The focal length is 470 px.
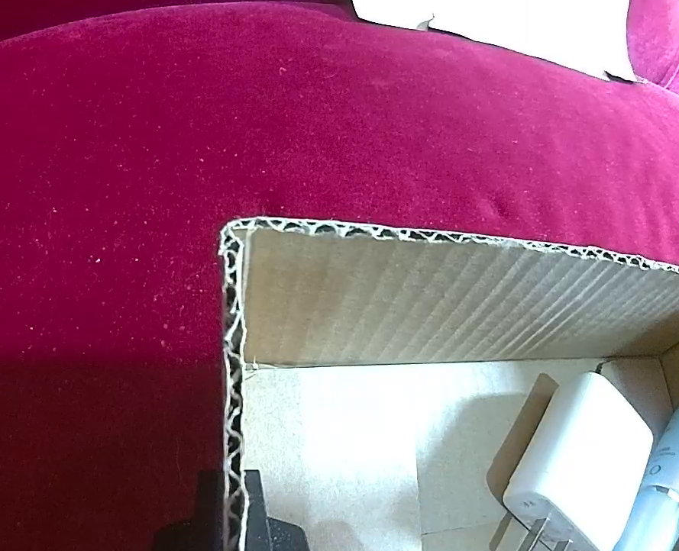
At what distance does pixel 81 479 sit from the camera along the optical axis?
0.492ft

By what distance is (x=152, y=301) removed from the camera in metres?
0.20

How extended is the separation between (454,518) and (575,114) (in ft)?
1.00

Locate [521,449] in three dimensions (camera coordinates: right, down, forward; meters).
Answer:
(0.075, 0.064, 0.167)

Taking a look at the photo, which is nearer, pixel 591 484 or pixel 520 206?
pixel 591 484

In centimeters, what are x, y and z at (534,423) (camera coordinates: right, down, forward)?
(8.2, 5.6, 17.3)

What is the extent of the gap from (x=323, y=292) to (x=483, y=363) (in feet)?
0.28

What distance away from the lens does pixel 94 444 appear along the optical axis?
0.16 m

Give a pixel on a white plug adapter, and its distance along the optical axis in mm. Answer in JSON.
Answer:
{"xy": [577, 462], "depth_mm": 142}

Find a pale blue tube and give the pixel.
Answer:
[653,501]

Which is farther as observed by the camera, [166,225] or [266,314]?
[166,225]

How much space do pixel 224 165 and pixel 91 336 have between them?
11.5cm

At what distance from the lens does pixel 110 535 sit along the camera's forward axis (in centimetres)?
14.1

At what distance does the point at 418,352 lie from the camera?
169mm

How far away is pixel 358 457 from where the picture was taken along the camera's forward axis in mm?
157

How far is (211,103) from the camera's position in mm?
266

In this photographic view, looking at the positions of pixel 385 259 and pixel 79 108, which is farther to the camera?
pixel 79 108

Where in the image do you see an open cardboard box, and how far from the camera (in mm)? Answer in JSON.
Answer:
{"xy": [462, 302], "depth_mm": 145}

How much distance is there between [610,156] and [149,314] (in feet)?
1.06

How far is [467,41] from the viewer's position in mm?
342
